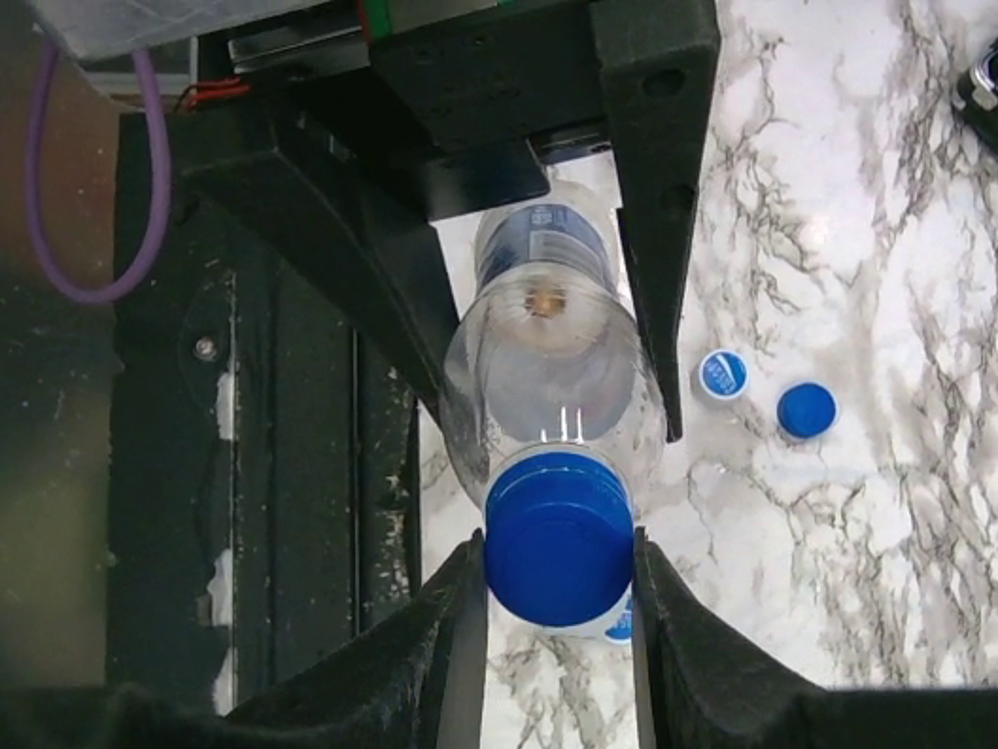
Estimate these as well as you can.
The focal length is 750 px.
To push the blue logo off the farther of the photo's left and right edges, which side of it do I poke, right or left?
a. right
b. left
a
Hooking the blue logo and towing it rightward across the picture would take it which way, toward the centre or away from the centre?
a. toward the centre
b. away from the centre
b
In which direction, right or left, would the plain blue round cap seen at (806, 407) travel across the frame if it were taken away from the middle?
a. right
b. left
a
